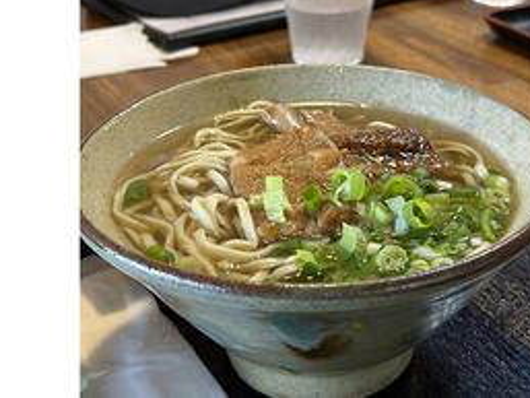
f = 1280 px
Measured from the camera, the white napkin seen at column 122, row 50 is eighty-nine centimetres away.
